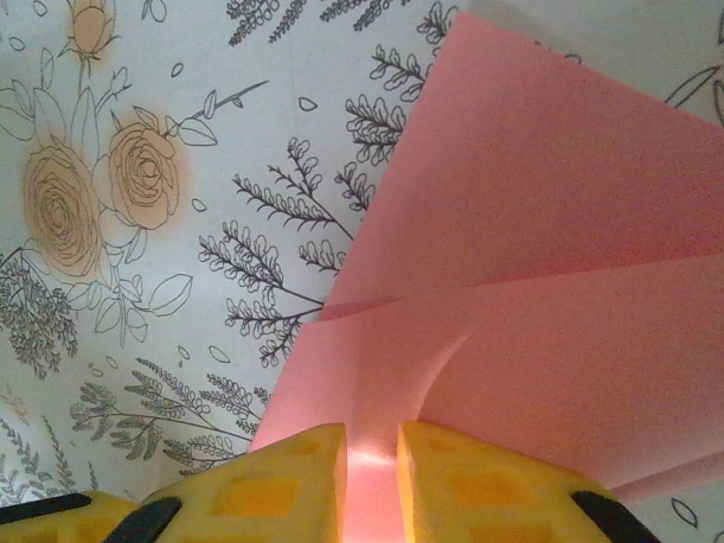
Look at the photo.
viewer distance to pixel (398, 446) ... 88mm.
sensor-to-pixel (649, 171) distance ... 61mm.
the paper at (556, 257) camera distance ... 68mm.
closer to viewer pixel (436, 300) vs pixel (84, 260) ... Pixel (436, 300).
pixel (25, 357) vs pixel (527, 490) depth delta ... 103mm.
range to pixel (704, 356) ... 61mm.
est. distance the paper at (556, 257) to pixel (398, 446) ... 46mm.
